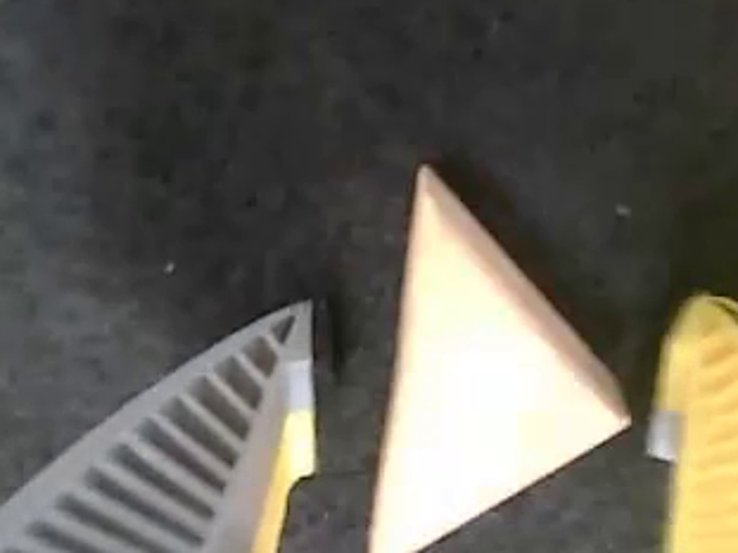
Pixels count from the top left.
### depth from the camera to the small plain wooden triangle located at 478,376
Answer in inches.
4.3 in

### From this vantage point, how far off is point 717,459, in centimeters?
9.8 cm

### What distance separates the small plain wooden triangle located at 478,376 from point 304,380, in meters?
0.017 m

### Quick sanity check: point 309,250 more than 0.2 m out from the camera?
nope

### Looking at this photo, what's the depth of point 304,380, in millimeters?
108 mm

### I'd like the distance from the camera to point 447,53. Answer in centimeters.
9.9 cm

